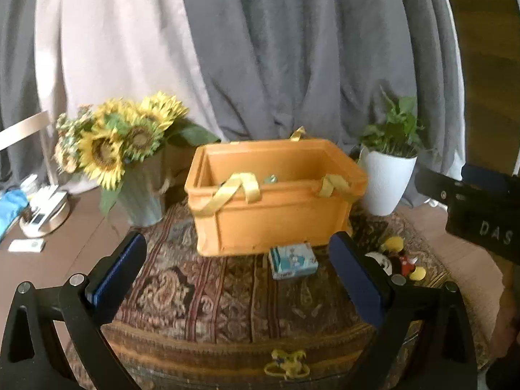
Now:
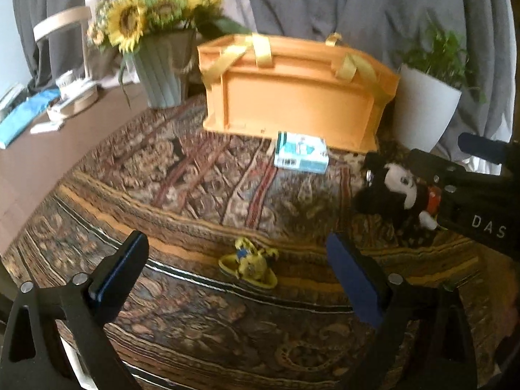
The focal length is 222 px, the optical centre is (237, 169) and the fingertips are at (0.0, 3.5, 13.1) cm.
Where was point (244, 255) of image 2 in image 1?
[282, 361]
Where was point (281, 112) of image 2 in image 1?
[269, 230]
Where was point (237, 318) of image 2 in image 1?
out of view
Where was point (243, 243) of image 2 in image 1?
[278, 353]
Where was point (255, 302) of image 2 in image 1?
[299, 385]
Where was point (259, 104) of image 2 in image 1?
[249, 227]
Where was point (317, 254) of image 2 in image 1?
[329, 340]
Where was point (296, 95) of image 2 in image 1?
[281, 215]
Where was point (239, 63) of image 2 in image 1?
[230, 201]
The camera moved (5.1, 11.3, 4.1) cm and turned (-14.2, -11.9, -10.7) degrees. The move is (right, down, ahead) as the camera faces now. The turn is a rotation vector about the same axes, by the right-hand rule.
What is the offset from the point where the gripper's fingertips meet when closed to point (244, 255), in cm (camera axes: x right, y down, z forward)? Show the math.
In image 1: (282, 361)
Lens distortion: large, but it mostly cancels out here
With the camera's turn undone = (282, 361) rotated by (14.2, 11.9, 10.7) degrees = (293, 294)
Shift in x = 293 − 244 = 49 px
Pixels from centre = 293 − 237 = 56 px
Depth = (focal length × move right − pixels from centre × move ahead) / shift = (222 × 5.1 − 56 × 4.1) / 49 = (1132.2 − 229.6) / 49 = 902.6 / 49 = 18.4 cm
Right of the camera ≈ 0.6 cm
Down from the camera ≈ 7.5 cm
From the fingertips = (right, down, depth) − fingertips = (0.6, 7.5, 18.4) − (0.0, 3.5, 13.1) = (0.6, 4.0, 5.3) cm
Between the fingers? no
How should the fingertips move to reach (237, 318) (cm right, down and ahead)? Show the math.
In image 1: out of view, so can't triangulate
Depth by eye ≈ 15.2 cm
Right of the camera ≈ 0.0 cm
Down from the camera ≈ 12.2 cm
From the fingertips = (right, down, depth) − fingertips = (0.0, 12.2, 15.2) − (0.0, 3.5, 13.1) = (0.0, 8.7, 2.1) cm
Between the fingers? no
